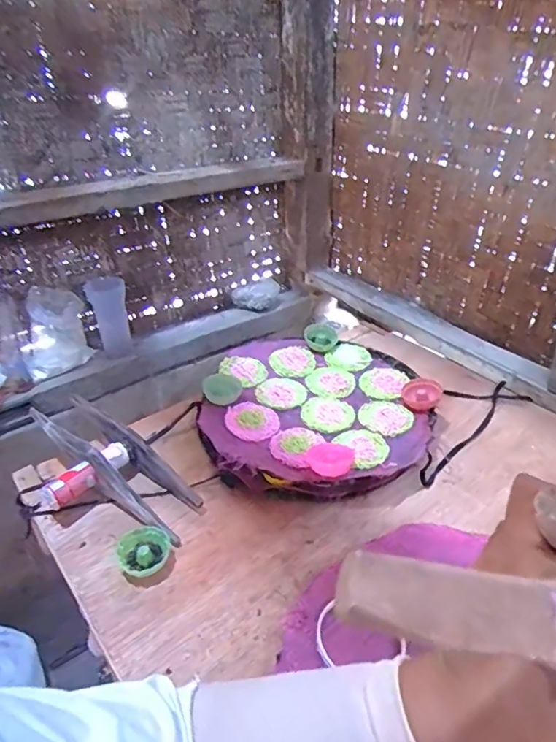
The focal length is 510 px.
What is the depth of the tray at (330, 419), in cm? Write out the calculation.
Endpoints: (197, 419), (432, 419)
Actual size ≈ 37.3 cm
Apparent size = 432 − 197 = 235 px
Distance = focal length × actual size ÷ apparent size = 510 × 37.3 ÷ 235 = 80.9 cm
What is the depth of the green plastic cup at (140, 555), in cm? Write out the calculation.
Endpoints: (115, 549), (172, 549)
Actual size ≈ 6.9 cm
Apparent size = 172 − 115 = 57 px
Distance = focal length × actual size ÷ apparent size = 510 × 6.9 ÷ 57 = 61.7 cm
